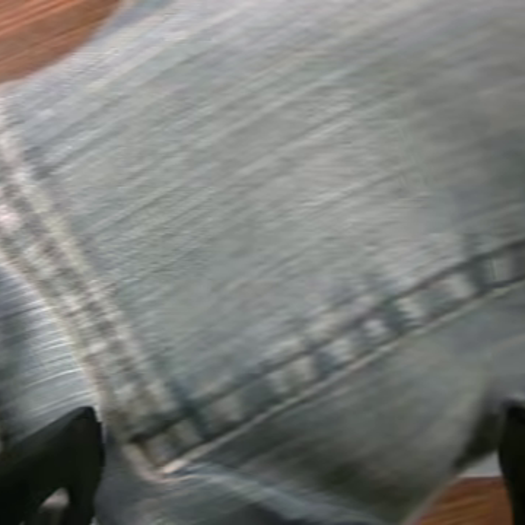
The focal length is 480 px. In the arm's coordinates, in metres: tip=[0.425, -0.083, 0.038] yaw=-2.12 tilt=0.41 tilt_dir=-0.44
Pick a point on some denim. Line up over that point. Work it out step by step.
Denim: at (323, 223)
Spot straight below the gripper: (308, 377)
Error right in the image ~ 0.003 m
Error up in the image ~ 0.043 m
Image right, in the arm's axes = (cos(yaw), sin(yaw)) = (cos(-2.12), sin(-2.12)) = (-0.522, -0.853)
Image up, in the arm's axes = (-sin(yaw), cos(yaw)) = (0.853, -0.522)
Move = error right * image right + error up * image up = 0.003 * (-0.522, -0.853) + 0.043 * (0.853, -0.522) = (0.035, -0.025) m
New position = tip + move = (0.425, -0.083) + (0.035, -0.025) = (0.460, -0.108) m
Length of the move = sqrt(0.035**2 + (-0.025)**2) = 0.043 m
Lined up already (within 0.02 m)? 0.043 >= 0.02, so no
